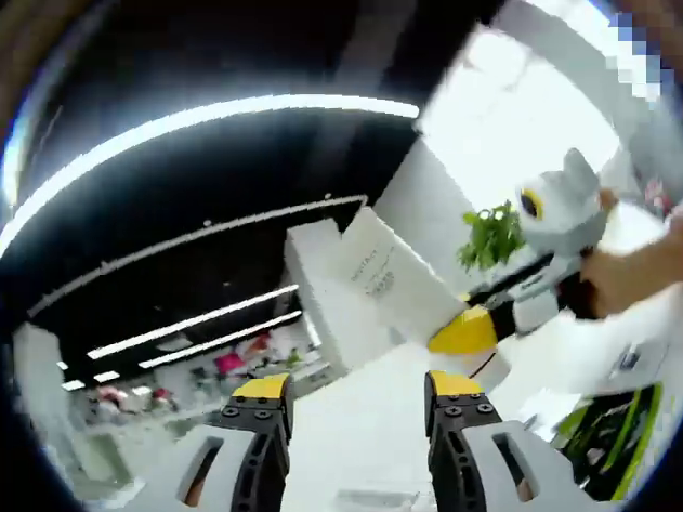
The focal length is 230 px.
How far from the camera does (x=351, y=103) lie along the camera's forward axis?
164.3 centimetres

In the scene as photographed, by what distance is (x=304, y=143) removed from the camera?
2.224 metres

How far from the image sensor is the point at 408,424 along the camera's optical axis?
0.832 feet

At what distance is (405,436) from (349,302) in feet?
8.448

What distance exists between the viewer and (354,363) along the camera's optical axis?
2389 millimetres

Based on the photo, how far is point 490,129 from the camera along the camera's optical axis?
5.366ft

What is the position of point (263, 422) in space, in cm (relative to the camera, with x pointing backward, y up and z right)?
(-6.2, -5.9, -2.9)

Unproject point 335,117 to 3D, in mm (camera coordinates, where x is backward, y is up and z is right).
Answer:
(-2069, 1442, -82)

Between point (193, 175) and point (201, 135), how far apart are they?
1.537ft

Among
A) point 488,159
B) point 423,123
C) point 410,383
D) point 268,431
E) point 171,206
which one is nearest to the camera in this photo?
point 268,431

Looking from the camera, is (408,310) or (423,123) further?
(423,123)

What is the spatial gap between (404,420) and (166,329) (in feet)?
17.556

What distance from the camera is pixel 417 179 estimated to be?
2631mm

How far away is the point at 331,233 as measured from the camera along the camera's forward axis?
3272mm

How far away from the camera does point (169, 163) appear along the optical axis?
1.652 meters

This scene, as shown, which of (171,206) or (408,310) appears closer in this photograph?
(408,310)

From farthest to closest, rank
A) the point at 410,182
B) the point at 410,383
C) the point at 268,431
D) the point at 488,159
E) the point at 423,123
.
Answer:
the point at 410,182 > the point at 423,123 > the point at 488,159 > the point at 410,383 > the point at 268,431

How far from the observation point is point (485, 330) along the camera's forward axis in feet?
0.398

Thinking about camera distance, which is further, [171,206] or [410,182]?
[410,182]

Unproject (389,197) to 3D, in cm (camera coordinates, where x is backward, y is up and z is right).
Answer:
(-314.6, 83.8, 67.1)

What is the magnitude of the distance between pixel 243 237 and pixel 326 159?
5.020ft

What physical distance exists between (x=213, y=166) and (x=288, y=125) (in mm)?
856

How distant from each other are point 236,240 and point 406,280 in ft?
10.429
